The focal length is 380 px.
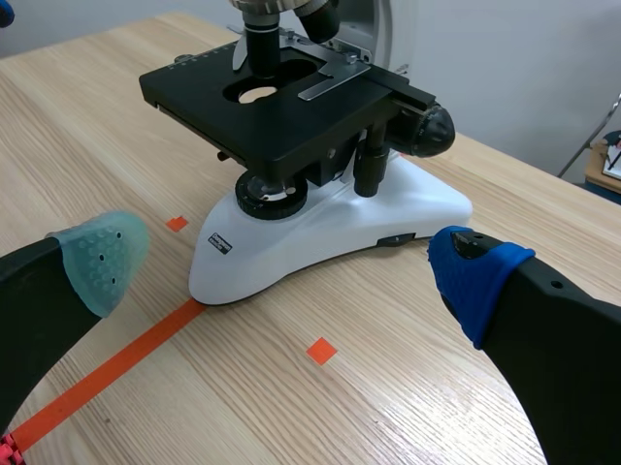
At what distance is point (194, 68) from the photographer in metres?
0.281

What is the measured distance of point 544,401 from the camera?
7.8 centimetres

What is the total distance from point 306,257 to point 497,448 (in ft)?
0.722

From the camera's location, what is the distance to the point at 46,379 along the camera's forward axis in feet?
1.013

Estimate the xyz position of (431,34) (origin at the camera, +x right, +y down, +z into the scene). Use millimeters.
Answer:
(366, -629, 1203)

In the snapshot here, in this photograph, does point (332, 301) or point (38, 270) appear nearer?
point (38, 270)

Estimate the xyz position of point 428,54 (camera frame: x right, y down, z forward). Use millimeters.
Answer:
(375, -592, 1265)

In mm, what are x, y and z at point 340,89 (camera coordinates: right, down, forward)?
(17, -100, 269)

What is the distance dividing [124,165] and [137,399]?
31.3 centimetres

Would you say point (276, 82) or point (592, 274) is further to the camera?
point (592, 274)

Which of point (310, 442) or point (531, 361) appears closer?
point (531, 361)

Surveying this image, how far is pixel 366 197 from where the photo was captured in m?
0.341

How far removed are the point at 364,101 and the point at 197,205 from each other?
264 millimetres

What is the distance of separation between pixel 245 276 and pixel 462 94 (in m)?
1.261

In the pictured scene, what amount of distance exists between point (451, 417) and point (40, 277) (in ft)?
1.024

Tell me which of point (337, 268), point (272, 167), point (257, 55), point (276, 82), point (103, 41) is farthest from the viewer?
point (103, 41)

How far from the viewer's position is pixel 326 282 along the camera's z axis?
15.17 inches

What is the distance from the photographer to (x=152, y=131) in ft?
1.800

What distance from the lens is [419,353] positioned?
33.9 cm

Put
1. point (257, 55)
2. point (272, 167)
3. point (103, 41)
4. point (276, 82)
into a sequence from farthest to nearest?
point (103, 41) → point (276, 82) → point (257, 55) → point (272, 167)

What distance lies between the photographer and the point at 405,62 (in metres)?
0.330

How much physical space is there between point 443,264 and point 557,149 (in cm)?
148.1

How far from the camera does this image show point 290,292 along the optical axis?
0.376 metres
